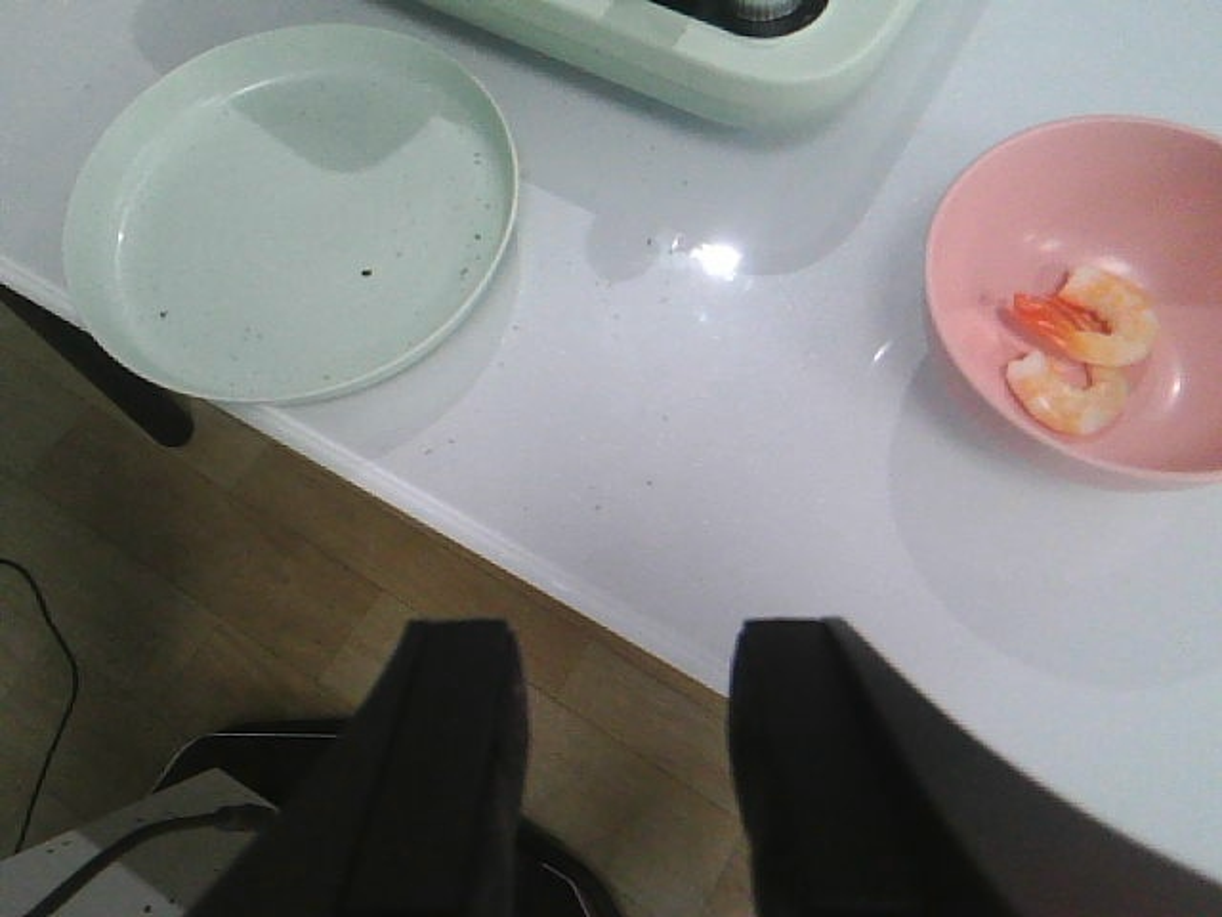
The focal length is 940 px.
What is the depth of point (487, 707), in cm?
9.0
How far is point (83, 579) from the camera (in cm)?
124.5
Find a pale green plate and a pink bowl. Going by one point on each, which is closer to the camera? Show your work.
Pale green plate: at (291, 218), depth ≈ 40.3 cm
Pink bowl: at (1117, 195), depth ≈ 34.0 cm
Comparison: 34.0 < 40.3
Answer: pink bowl
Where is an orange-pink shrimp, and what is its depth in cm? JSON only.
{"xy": [1100, 319], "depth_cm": 34.6}
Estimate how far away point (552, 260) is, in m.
0.389
